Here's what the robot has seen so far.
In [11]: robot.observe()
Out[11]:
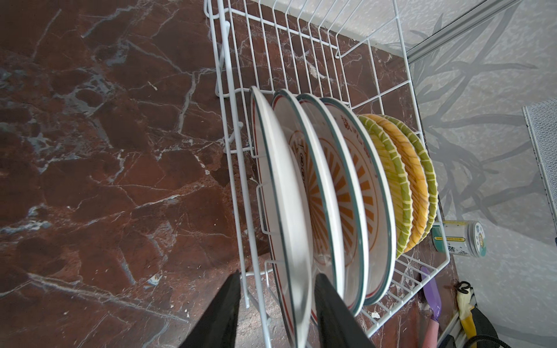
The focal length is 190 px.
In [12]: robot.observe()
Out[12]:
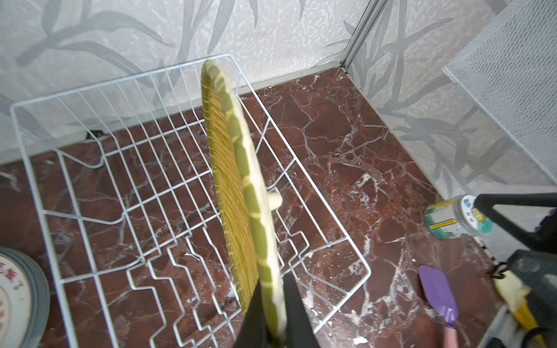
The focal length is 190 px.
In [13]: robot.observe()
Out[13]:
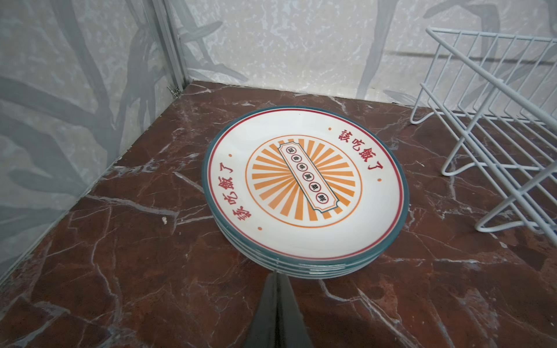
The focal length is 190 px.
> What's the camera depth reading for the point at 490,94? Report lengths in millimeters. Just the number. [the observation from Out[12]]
365
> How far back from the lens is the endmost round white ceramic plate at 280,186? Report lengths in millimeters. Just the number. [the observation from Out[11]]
89
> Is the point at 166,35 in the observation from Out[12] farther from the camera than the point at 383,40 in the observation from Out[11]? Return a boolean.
False
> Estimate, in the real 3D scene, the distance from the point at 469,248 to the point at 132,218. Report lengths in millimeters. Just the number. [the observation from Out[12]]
752
